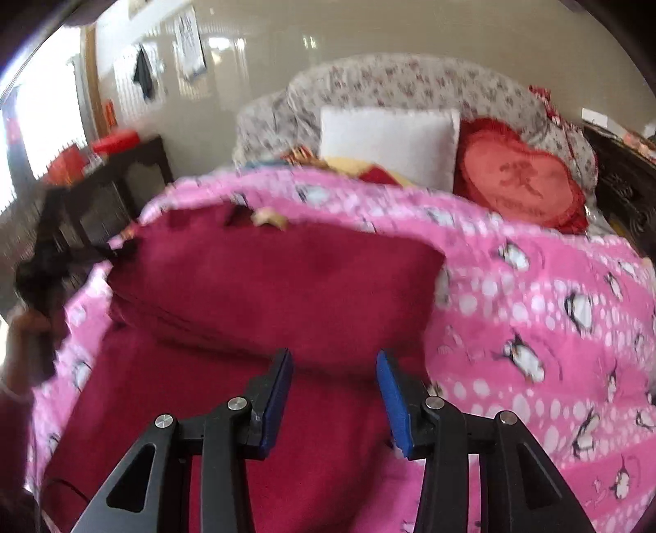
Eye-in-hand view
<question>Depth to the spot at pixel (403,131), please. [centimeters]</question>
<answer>Around 54.3 centimeters.</answer>
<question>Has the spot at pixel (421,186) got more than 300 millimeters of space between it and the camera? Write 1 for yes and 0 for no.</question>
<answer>1</answer>
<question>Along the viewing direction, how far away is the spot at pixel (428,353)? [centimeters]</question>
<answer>Estimated at 17.0 centimeters.</answer>
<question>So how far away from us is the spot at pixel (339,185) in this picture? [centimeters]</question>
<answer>Depth: 40.0 centimeters.</answer>
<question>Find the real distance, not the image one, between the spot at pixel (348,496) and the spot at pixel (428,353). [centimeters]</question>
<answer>Approximately 11.2 centimeters.</answer>
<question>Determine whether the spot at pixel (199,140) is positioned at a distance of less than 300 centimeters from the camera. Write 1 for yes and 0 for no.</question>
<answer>1</answer>
